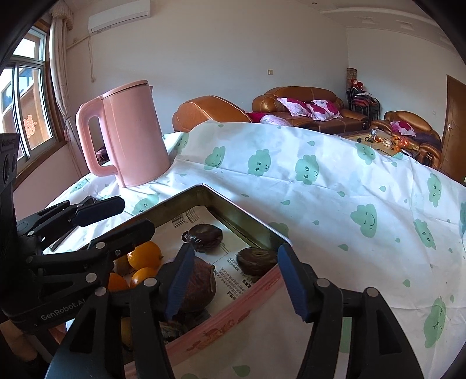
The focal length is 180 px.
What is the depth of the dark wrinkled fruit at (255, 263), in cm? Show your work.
Real span ≈ 2.6 cm
Opposite edges: (253, 276), (258, 248)
Span in pixels = √((258 - 253)² + (276 - 248)²) = 28 px
Distance = focal length · real span / span in pixels = 180 · 2.6 / 28 = 16.7 cm
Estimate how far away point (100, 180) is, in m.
0.36
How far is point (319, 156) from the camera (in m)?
0.29
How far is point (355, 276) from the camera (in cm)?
14.4
